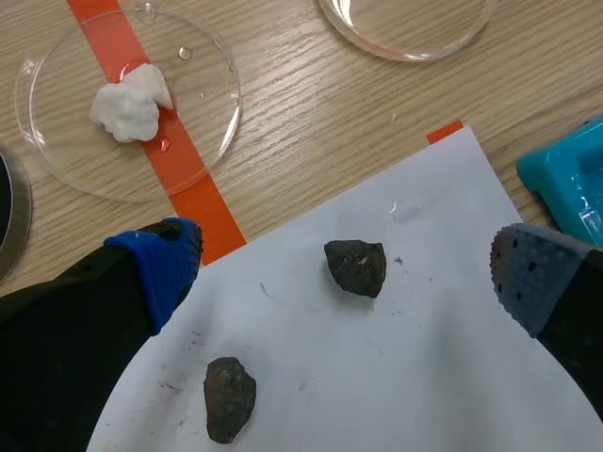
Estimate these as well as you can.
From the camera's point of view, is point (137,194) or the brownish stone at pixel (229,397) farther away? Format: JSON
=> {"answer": "point (137,194)"}
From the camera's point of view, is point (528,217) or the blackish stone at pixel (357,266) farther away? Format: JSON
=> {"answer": "point (528,217)"}
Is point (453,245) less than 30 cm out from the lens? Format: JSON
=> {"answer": true}
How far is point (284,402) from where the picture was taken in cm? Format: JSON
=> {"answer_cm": 15.0}
